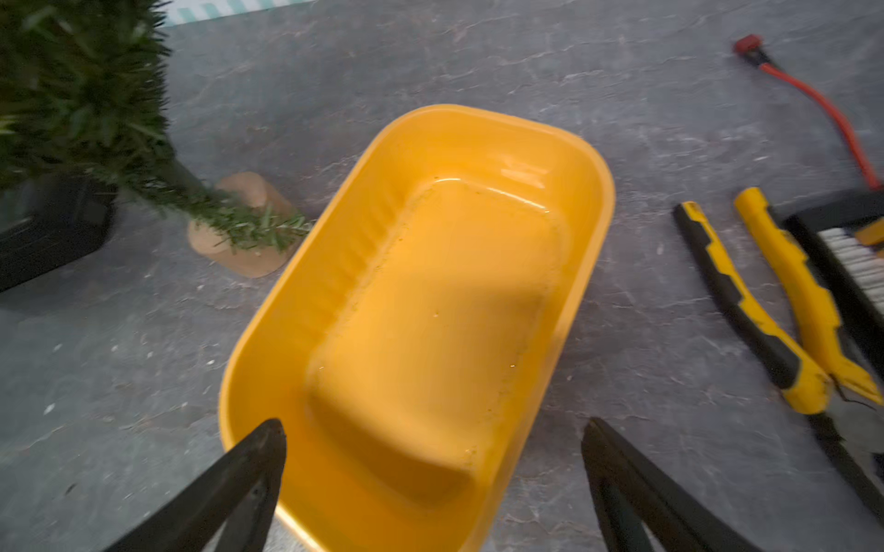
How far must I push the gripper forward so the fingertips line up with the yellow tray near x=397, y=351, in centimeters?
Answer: 11.5
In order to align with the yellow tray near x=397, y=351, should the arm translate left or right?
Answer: left
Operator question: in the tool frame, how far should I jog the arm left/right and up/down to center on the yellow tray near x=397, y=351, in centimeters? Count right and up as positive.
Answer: -2.9, -6.5
